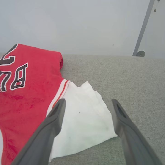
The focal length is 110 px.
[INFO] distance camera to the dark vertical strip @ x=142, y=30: 45 centimetres.
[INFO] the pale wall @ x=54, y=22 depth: 44 centimetres.
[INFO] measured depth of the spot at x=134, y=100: 24 centimetres.
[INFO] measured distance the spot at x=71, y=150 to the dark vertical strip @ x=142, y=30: 50 centimetres.
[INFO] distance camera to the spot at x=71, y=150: 18 centimetres.
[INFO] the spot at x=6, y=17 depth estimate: 44 centimetres.
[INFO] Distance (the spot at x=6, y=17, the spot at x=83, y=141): 53 centimetres.
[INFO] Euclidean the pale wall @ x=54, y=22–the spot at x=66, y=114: 38 centimetres.
